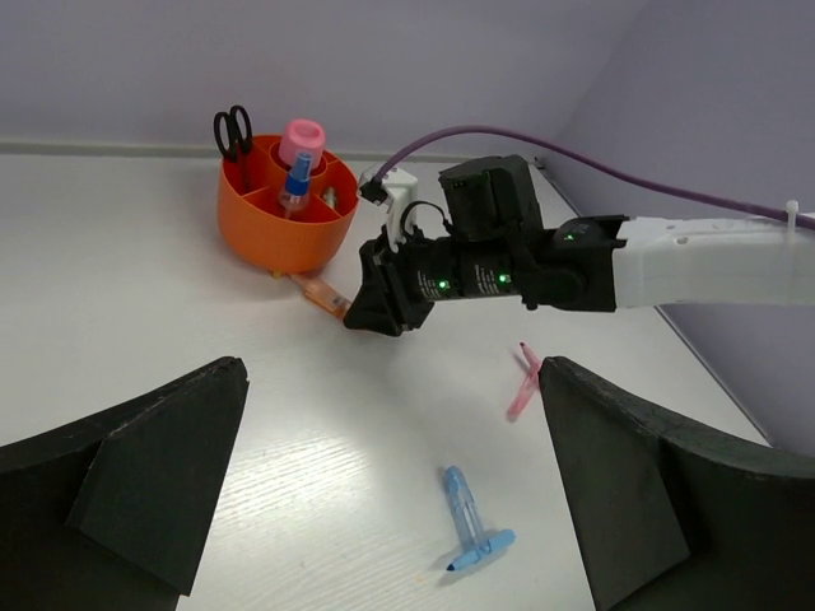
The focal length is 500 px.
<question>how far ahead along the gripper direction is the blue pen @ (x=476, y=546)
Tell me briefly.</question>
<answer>3.3 centimetres from the fingertips.</answer>
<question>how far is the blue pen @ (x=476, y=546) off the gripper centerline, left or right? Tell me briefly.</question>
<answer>6.4 centimetres right, roughly.</answer>
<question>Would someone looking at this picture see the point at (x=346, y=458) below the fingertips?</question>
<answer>Yes.</answer>
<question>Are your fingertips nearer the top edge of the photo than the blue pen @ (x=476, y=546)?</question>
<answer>Yes.</answer>
